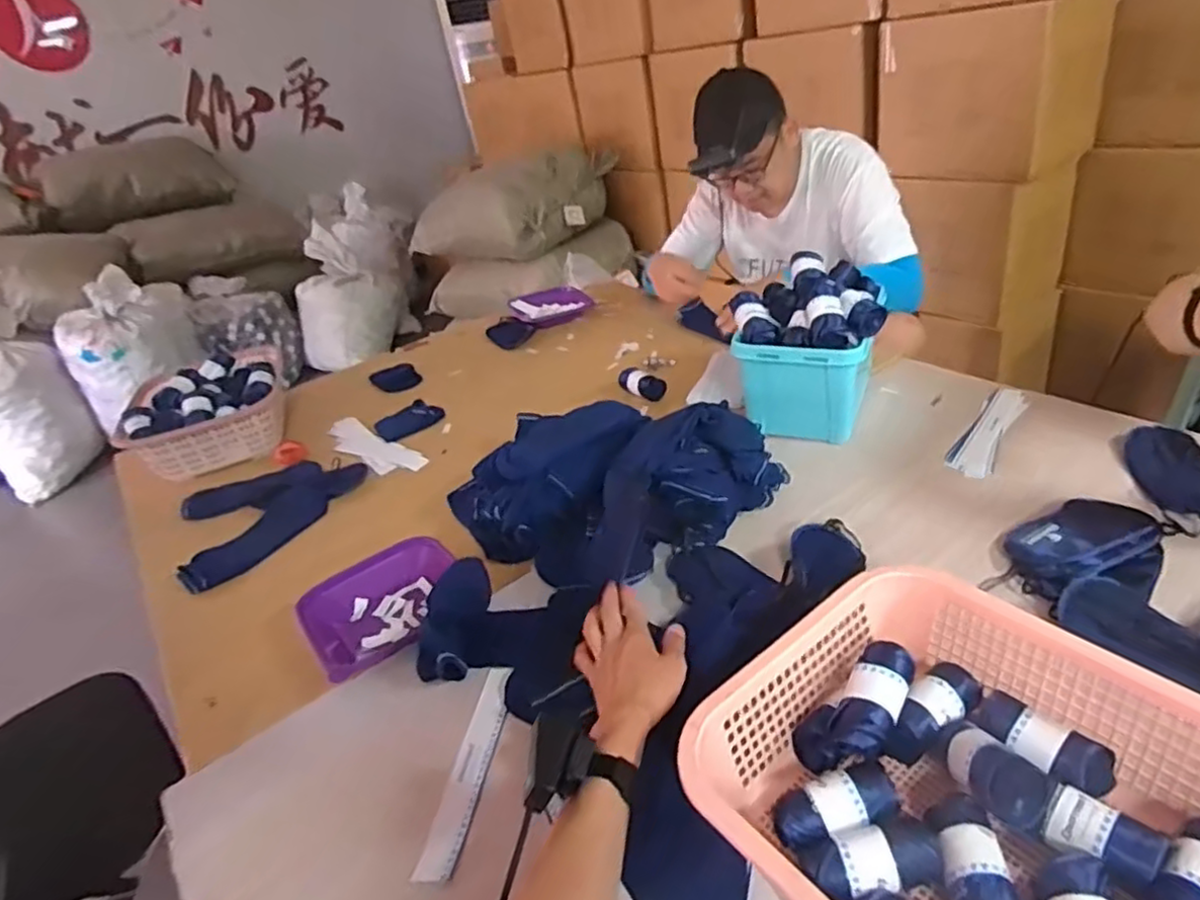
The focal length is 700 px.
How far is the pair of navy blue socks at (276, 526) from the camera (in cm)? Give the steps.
Opposite edges: (178, 567), (361, 483)
Physical span ≈ 32.3 cm
Span in pixels = √((361 − 178)² + (567 − 483)²) = 201 px
Depth = focal length × physical span / span in pixels = 700 × 32.3 / 201 = 112.5 cm
